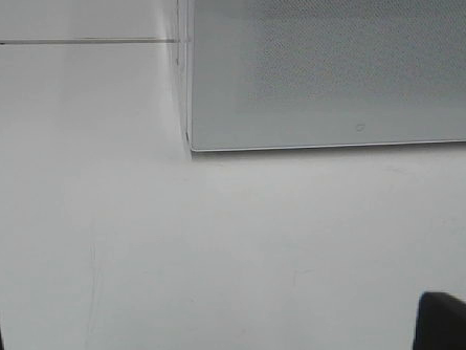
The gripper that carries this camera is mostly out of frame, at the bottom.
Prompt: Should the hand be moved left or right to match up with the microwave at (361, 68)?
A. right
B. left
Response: A. right

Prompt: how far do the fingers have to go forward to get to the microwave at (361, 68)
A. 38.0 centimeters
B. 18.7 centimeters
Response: A. 38.0 centimeters

